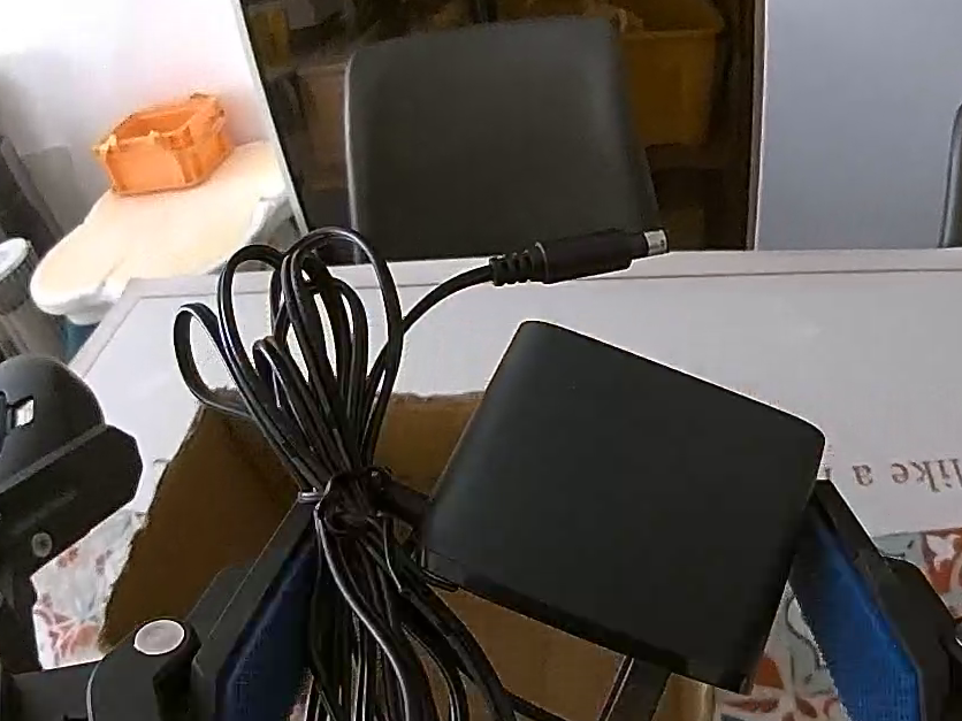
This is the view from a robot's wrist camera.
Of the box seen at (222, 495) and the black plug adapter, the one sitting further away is the box.
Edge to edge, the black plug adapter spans 5.1 centimetres.
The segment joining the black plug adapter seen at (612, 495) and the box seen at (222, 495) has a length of 28.2 centimetres.
